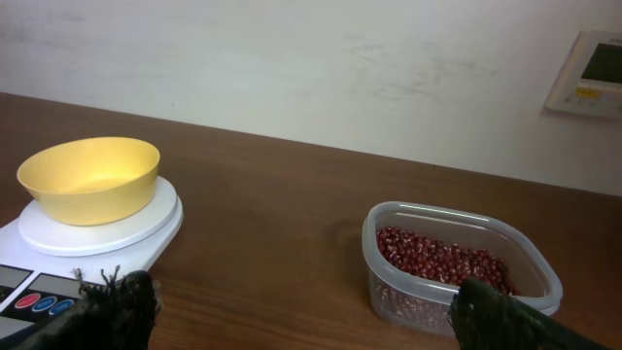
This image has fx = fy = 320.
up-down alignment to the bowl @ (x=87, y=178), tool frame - Down 8 cm
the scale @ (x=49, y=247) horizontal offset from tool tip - Left 23 cm
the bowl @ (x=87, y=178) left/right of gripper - Left
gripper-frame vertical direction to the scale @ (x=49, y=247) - Down
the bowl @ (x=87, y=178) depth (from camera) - 35 cm
